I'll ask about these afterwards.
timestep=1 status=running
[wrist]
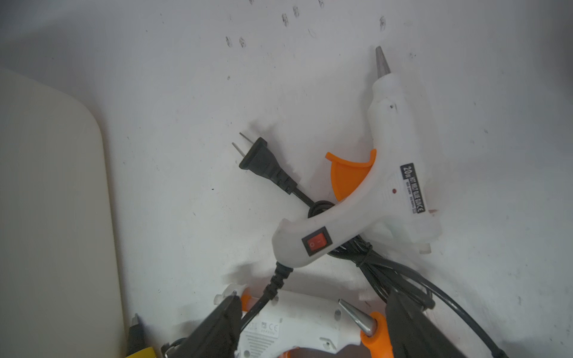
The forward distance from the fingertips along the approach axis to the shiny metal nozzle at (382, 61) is 10 cm.
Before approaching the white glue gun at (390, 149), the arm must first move 6 cm right and 5 cm up.
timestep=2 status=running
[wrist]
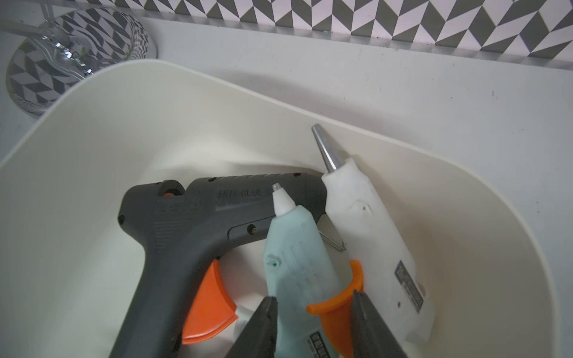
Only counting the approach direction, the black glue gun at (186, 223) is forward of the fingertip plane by 3 cm.
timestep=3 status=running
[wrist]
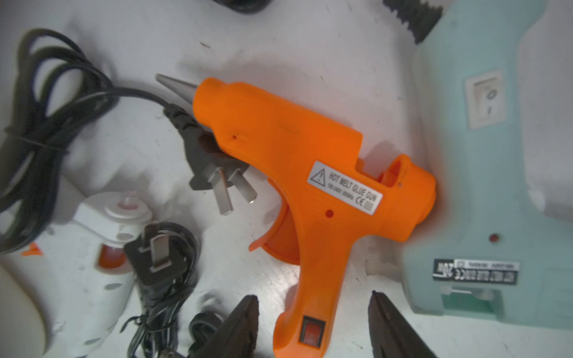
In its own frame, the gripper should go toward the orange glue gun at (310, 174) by 0 cm right and 6 cm up.
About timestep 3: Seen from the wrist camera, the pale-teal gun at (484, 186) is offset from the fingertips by 6 cm right.
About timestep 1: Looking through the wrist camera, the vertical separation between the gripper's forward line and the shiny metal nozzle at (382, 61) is 10 cm up.
